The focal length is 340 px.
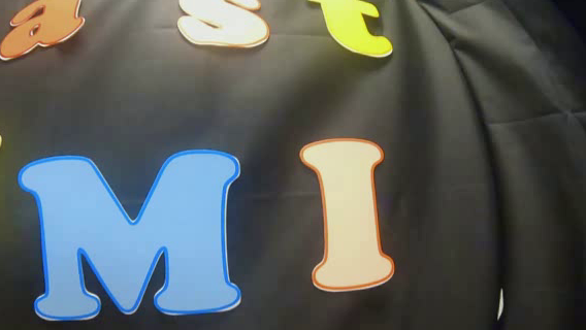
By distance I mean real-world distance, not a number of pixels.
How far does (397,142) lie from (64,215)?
60.7 cm

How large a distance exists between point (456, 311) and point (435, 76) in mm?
577

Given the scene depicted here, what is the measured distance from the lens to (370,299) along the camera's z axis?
1.747 feet

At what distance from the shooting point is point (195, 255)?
459 mm

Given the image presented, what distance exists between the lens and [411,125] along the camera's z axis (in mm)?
653

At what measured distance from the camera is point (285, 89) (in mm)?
588

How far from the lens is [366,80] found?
652 millimetres

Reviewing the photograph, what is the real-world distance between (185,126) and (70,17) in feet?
1.347

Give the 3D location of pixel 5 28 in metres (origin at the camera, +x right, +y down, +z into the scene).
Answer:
(-0.588, -0.425, 0.484)

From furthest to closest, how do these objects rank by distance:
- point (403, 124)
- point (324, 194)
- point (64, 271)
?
1. point (403, 124)
2. point (324, 194)
3. point (64, 271)

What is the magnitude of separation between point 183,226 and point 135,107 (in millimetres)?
241

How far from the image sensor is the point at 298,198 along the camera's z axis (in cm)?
53.6

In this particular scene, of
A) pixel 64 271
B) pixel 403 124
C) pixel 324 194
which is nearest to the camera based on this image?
pixel 64 271

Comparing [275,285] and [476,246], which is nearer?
[275,285]

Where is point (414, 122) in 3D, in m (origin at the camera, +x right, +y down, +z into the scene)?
(0.255, -0.111, 0.657)

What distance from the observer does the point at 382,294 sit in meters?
0.542

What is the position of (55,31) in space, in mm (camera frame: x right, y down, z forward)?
(-444, -359, 508)

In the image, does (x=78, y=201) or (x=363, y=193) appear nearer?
(x=78, y=201)

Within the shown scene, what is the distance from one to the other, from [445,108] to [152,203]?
0.643 m

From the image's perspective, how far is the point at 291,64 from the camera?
0.609m

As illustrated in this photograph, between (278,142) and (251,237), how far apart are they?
0.183 meters

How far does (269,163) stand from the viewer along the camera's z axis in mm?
538

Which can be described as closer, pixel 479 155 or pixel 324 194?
pixel 324 194
